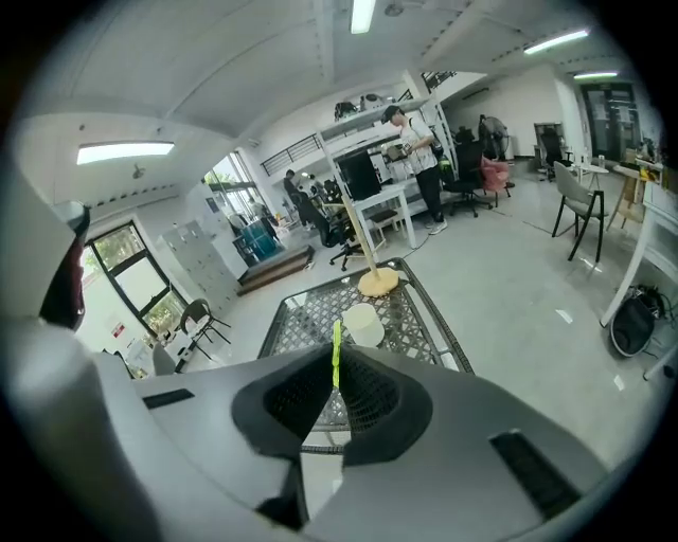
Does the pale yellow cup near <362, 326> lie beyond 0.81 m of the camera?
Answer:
no
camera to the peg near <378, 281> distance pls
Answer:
57.1 cm
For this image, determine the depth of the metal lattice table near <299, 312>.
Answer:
66.4 cm
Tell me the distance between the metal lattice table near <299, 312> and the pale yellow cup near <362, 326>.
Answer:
39.3 cm
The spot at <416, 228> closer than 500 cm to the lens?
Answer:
yes
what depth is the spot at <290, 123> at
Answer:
539.1 cm
